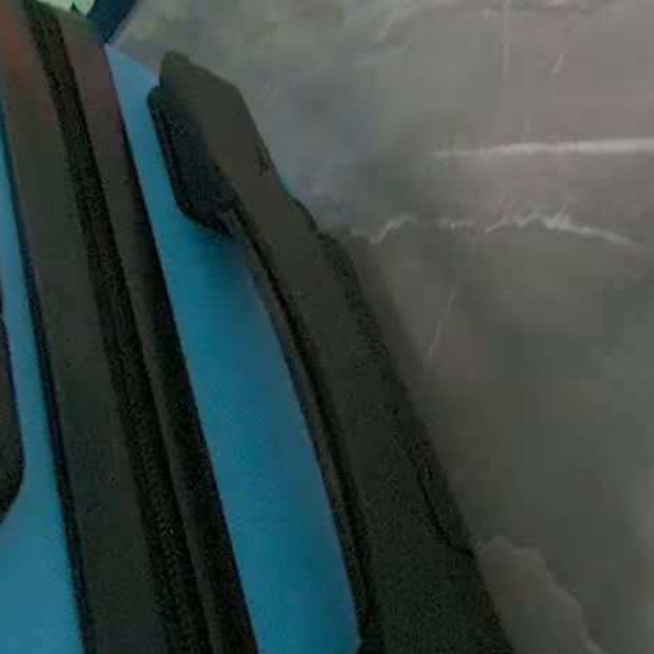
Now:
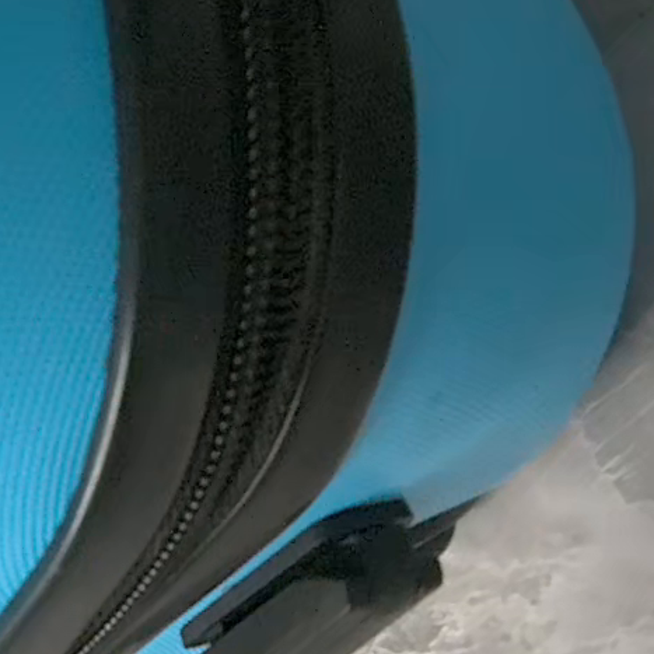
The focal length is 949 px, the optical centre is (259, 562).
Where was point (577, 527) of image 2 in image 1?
out of view
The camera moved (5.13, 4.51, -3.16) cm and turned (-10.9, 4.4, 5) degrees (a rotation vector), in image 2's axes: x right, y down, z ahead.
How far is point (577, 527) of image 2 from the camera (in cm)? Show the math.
Match in image 1: out of view, so can't triangulate
Estimated depth ≈ 18.8 cm
